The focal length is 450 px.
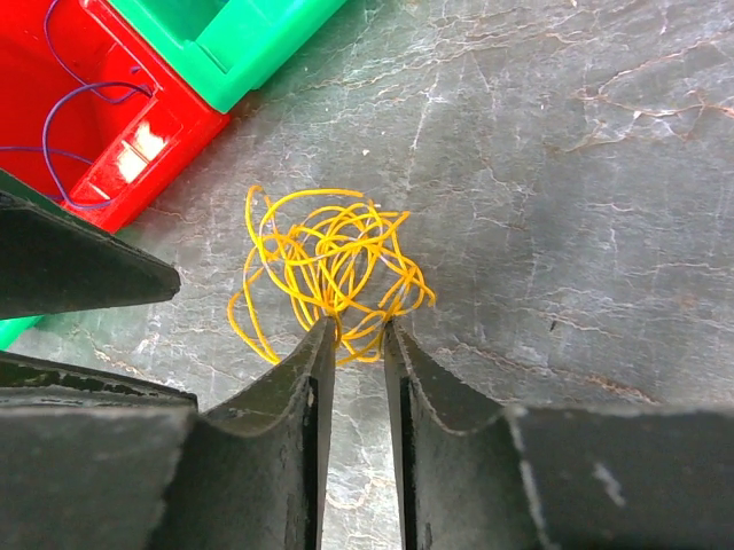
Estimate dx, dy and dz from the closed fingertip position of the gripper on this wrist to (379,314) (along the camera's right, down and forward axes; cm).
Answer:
(0.8, -0.3, 3.1)

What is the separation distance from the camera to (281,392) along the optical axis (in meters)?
0.088

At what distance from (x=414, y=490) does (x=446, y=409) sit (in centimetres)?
1.7

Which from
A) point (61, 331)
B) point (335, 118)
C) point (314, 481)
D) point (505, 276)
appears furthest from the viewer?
point (61, 331)

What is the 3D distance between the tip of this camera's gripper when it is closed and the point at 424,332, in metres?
0.029

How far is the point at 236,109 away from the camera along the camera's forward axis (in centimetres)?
24.0

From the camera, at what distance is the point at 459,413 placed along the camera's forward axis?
75 millimetres

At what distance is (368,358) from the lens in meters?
0.175

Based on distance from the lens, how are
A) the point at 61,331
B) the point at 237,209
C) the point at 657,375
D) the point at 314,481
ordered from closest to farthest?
the point at 314,481 → the point at 657,375 → the point at 237,209 → the point at 61,331

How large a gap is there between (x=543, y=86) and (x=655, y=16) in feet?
0.123

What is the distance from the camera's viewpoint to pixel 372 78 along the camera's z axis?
0.197 m

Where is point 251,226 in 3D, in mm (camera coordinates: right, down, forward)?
(-55, -24, 217)

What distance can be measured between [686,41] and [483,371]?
0.121m

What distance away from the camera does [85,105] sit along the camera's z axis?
1.004 ft

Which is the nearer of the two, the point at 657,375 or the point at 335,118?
the point at 657,375

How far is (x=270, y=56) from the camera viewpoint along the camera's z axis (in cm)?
19.1

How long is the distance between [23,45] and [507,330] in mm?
345

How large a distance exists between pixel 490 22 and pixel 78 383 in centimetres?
18.2

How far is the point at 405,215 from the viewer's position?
0.577ft

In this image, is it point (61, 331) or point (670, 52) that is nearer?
point (670, 52)

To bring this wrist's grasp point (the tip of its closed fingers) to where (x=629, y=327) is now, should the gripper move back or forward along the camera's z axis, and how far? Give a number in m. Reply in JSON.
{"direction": "back", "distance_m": 0.018}

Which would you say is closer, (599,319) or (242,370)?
(599,319)

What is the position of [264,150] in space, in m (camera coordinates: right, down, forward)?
(-0.050, -0.063, 0.224)

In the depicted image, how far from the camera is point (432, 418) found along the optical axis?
0.229 ft

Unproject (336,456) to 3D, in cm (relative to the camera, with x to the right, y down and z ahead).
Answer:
(-1.1, 7.1, 17.4)

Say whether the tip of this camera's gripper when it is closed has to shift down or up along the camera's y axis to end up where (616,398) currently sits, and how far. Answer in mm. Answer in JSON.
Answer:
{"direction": "down", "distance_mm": 18}

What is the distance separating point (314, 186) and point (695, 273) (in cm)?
14.5
